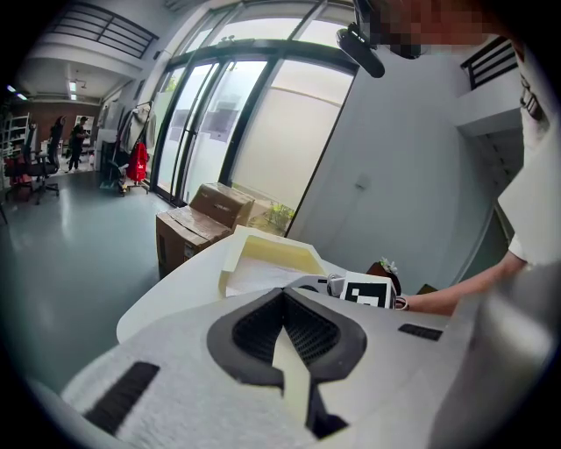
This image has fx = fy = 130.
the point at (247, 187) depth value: 142 centimetres
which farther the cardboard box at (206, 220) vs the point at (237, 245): the cardboard box at (206, 220)
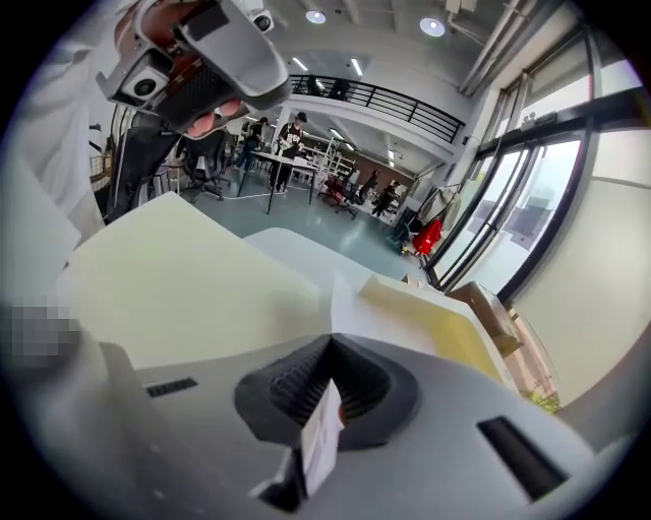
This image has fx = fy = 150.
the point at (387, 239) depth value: 315 centimetres
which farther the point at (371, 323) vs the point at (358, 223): the point at (358, 223)
